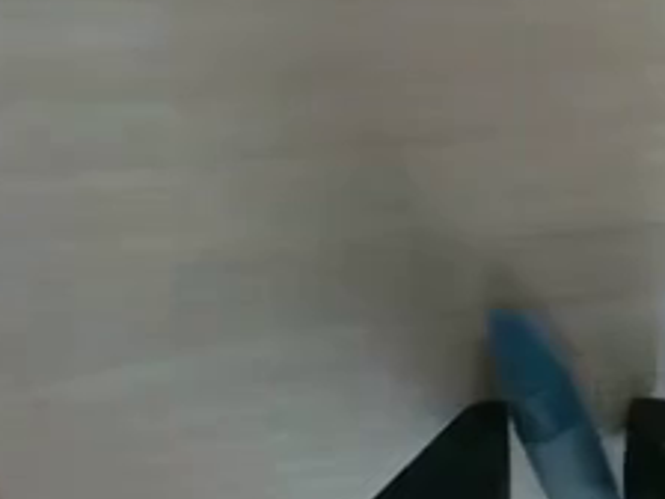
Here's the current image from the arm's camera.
Is the blue pencil at 535,369 more than 20 cm from where the picture was taken? Yes or no?
Answer:
No.
For this image, determine the depth of the spot at 221,87.
Answer:
9.2 cm.
The blue pencil at 535,369 and the spot at 138,476: distance?
Answer:
5.0 cm.
The spot at 431,491 is how far from the camera?
Answer:
7.9 cm.
Quick one: depth of the spot at 170,227?
Answer:
10.0 cm.
Which one is more distant from the lens: the spot at 414,476 or the spot at 138,476?
Answer:
The spot at 138,476.
what is distance of the spot at 66,126 to the camera
Answer:
9.5 cm.
